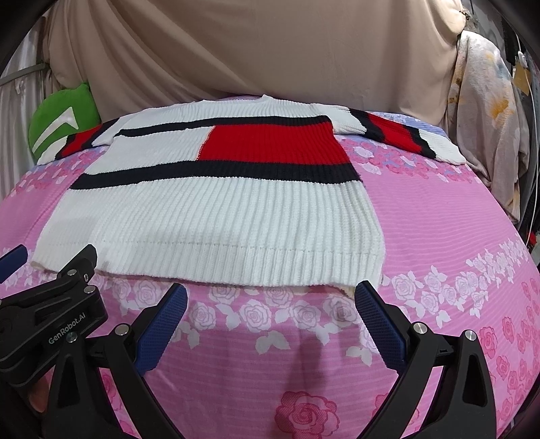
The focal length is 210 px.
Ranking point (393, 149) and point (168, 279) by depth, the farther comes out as point (393, 149).
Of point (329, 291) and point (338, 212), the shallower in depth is point (329, 291).
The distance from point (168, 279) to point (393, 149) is 64 cm.
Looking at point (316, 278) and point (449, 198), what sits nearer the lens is point (316, 278).
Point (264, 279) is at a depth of 20 cm.
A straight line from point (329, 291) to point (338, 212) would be 12 cm long.
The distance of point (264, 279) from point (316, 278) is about 5 cm.
